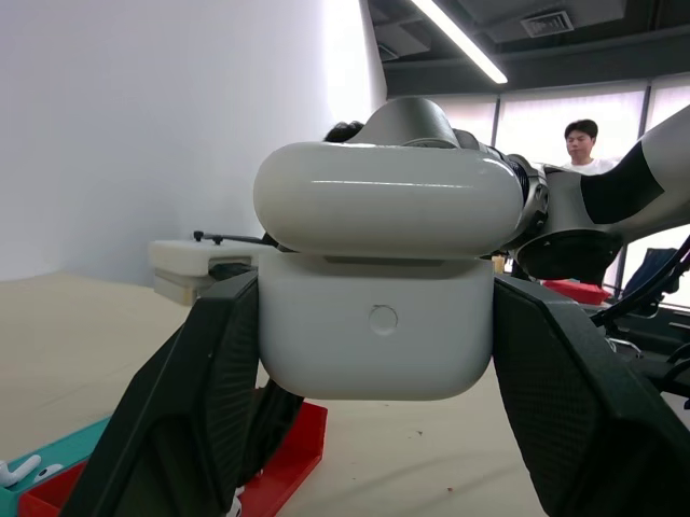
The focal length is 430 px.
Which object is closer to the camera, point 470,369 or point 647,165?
point 470,369

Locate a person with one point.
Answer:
(582, 145)

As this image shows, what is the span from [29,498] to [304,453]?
0.530 ft

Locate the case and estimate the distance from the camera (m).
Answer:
(377,334), 0.086 m

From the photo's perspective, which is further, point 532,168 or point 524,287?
point 532,168

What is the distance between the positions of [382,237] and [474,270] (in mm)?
23

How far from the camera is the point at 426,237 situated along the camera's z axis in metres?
0.079

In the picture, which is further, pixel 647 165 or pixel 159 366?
pixel 647 165

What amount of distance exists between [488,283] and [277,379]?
49 millimetres

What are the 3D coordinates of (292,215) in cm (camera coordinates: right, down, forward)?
(-0.9, -0.8, 7.8)

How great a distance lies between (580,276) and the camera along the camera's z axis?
1.077 feet

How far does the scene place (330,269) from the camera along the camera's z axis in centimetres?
8.7

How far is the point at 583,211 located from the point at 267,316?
295 millimetres

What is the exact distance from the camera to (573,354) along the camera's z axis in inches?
2.46

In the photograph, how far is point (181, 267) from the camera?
17.7cm

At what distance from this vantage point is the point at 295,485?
26.9cm

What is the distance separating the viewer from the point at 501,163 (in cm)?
8.3

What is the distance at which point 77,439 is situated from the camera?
0.294 metres

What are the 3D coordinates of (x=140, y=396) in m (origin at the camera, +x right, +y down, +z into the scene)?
(-0.030, 0.020, 0.062)
